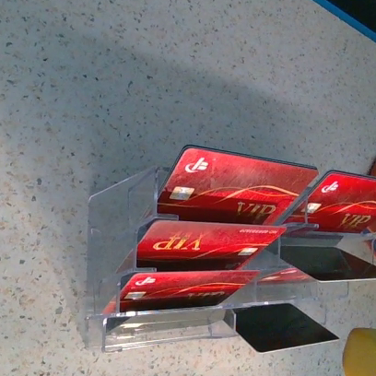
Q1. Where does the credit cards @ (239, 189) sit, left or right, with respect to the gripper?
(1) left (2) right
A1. 2

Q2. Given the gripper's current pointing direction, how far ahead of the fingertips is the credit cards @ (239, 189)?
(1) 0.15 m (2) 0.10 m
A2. 2

